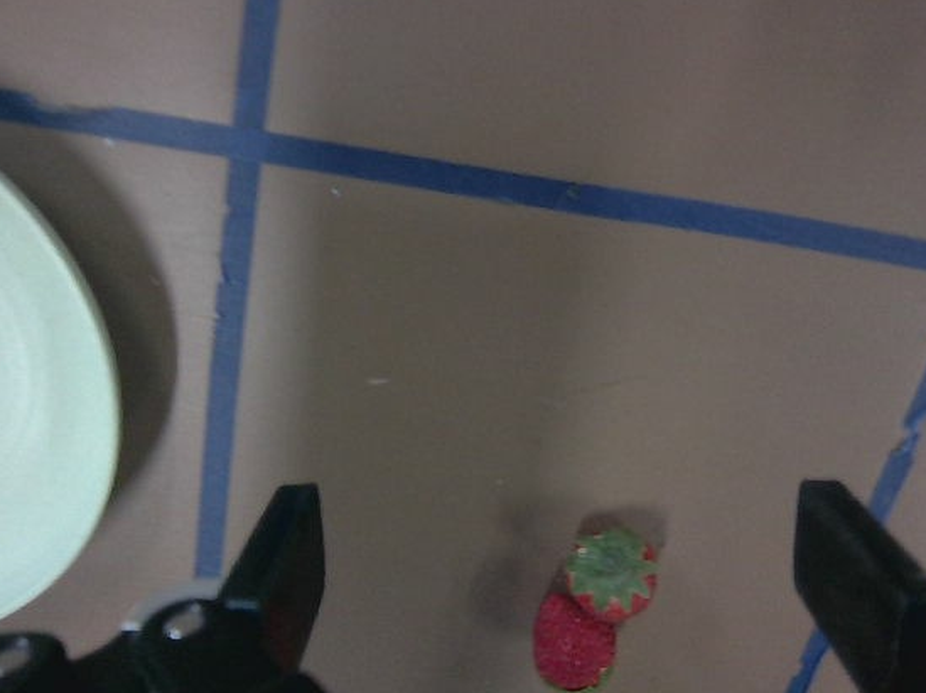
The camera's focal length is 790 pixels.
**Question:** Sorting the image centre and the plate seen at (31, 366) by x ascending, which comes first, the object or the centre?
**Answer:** the object

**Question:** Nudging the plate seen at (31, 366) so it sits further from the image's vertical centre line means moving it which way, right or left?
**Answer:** left

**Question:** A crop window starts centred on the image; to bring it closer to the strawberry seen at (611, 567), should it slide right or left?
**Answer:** right

